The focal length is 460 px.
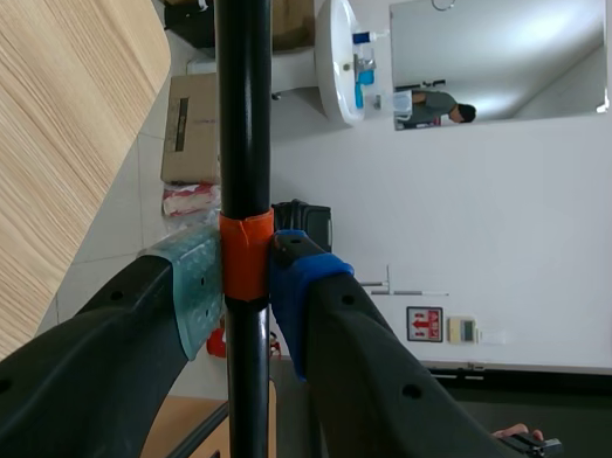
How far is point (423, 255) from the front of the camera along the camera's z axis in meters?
2.256

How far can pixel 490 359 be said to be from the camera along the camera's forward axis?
7.248ft

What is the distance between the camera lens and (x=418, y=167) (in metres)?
2.235

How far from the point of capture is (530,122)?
2105 millimetres

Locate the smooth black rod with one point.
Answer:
(245, 106)

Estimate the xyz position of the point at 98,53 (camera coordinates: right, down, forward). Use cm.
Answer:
(-18.7, -15.9, 40.4)

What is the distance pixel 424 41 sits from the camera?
219.2 centimetres

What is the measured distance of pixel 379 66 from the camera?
224.7 centimetres

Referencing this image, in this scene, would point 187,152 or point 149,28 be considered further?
point 187,152

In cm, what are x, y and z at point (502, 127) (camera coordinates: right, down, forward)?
(90.3, -46.6, 213.4)

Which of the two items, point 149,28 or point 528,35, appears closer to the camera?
point 149,28

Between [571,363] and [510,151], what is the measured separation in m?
1.017

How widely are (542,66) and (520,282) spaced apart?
98.5cm

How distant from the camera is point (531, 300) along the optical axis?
2148mm

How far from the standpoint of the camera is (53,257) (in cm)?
34.8

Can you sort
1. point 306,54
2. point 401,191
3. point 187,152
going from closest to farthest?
point 187,152 < point 306,54 < point 401,191

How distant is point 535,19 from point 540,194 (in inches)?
30.87

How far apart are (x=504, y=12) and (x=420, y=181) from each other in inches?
33.26
